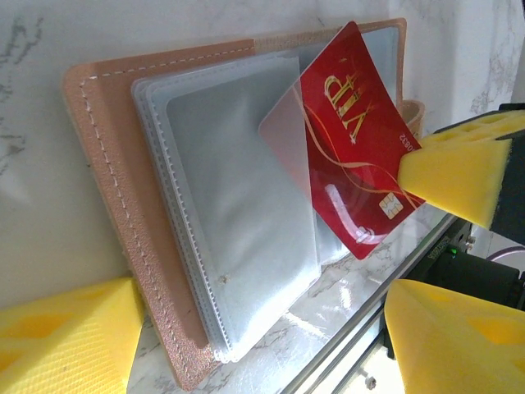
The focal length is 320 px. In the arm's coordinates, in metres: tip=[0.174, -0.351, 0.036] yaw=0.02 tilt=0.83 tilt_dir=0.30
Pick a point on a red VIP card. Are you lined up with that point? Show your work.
Red VIP card: pixel (358, 135)
Going straight down, the gripper lands at: (234, 277)
Offset right in the image ~ 0.055 m
Offset up in the image ~ 0.042 m
Image right, in the arm's axes = (cos(yaw), sin(yaw)) = (cos(0.02), sin(0.02)) = (1.000, 0.020)
Image up, in the arm's axes = (-sin(yaw), cos(yaw)) = (-0.020, 1.000)
Move = offset right * image right + offset up * image up = 0.055 * (1.000, 0.020) + 0.042 * (-0.020, 1.000) = (0.054, 0.043) m
Goal = tip + move = (0.174, -0.351) + (0.054, 0.043) = (0.228, -0.308) m
Length of the move = sqrt(0.054**2 + 0.043**2) = 0.069 m
Lined up (within 0.02 m)? 0.069 >= 0.02, so no
